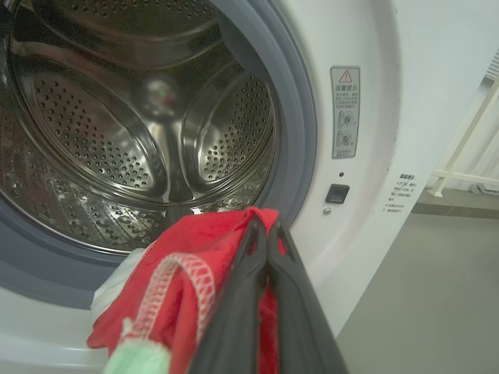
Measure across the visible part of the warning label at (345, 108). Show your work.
Physical span ≈ 8.2 cm
Edge pixels: (345, 67), (346, 157)
Apparent span = √((346 - 345)² + (157 - 67)²) = 90 px
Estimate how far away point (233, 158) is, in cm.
58.6
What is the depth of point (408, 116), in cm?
22.2
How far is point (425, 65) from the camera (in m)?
0.201
